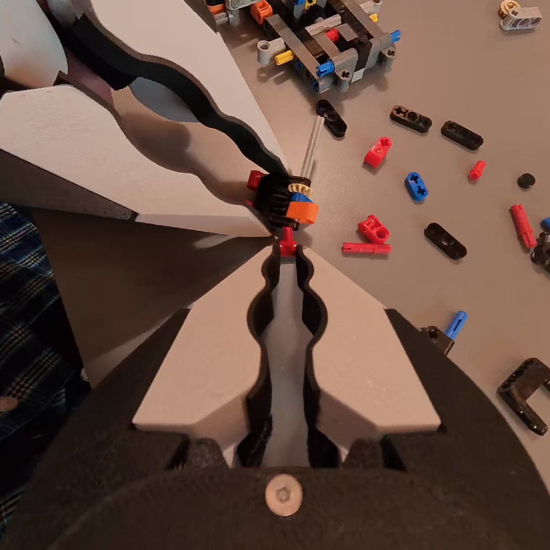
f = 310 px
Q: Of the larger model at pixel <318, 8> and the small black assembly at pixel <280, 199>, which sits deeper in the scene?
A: The larger model.
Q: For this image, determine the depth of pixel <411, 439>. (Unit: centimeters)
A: 6.0 centimeters.
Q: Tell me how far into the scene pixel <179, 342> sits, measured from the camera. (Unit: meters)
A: 0.083 meters.
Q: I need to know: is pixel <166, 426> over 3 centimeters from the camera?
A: Yep.
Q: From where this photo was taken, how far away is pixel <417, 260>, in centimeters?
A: 15.5 centimeters.
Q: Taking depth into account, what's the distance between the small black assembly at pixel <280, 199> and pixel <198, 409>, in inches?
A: 4.1 inches.
